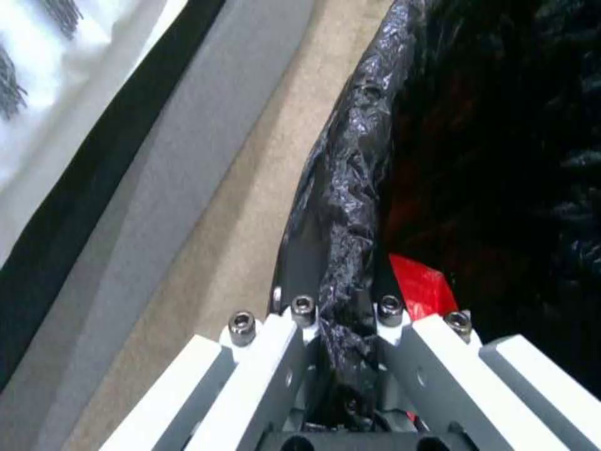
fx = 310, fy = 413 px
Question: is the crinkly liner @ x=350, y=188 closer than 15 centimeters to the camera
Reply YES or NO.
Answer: YES

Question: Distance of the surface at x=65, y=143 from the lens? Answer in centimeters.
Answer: roughly 25.5 centimeters

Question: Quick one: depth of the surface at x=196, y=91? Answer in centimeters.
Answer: roughly 45.5 centimeters

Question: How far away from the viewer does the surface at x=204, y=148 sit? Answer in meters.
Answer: roughly 0.508 meters

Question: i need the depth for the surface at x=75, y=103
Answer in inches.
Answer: roughly 9.8 inches

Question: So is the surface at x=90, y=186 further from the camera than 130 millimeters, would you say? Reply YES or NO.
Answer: YES

